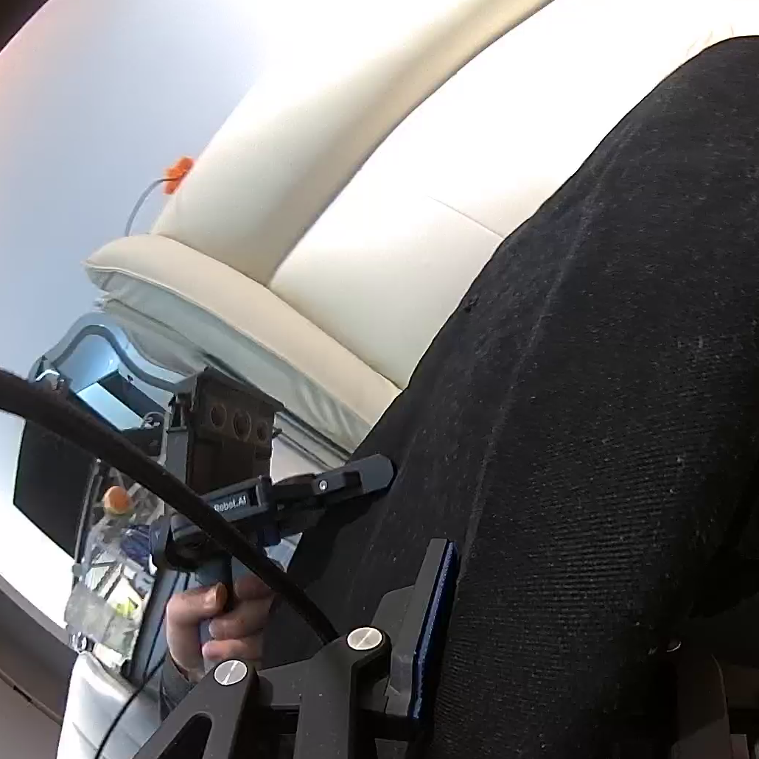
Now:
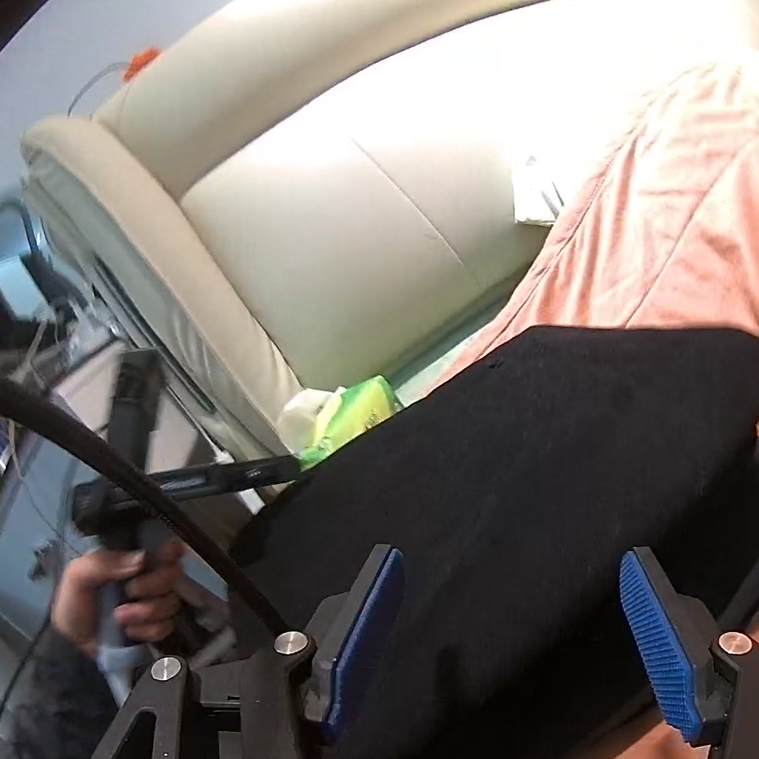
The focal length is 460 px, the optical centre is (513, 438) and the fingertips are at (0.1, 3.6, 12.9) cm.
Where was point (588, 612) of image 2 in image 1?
[703, 538]
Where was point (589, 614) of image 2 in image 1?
[704, 539]
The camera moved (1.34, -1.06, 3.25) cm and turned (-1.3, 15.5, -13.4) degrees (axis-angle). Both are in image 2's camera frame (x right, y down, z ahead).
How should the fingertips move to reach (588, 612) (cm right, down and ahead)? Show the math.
Match in image 1: (703, 538)
Lens distortion: too large to triangulate
Depth: about 12.3 cm
Right of the camera: about 2.1 cm
Down from the camera: about 5.0 cm
From the fingertips = (right, down, depth) - fingertips = (2.1, 5.0, 12.3) - (0.1, 3.6, 12.9) = (2.0, 1.4, -0.6) cm
Between the fingers? maybe
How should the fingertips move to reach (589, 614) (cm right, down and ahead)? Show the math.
Match in image 1: (704, 539)
Lens distortion: large, but it mostly cancels out here
Without the rotation = (704, 539) rotated by (1.3, -15.5, 13.4) degrees = (546, 547)
Parallax in y = 547 - 614 = -67 px
Pixels from centre = 547 - 438 = 109 px
Depth = (focal length * move down - pixels from centre * move ahead) / parallax = (460 * (-1.06) - 109 * 3.25) / (-67) = (-487.6 - 354.25) / (-67) = -841.85 / (-67) = 12.6 cm
Right of the camera: about 2.2 cm
Down from the camera: about 5.1 cm
From the fingertips = (right, down, depth) - fingertips = (2.2, 5.1, 12.6) - (0.1, 3.6, 12.9) = (2.1, 1.5, -0.3) cm
Between the fingers? maybe
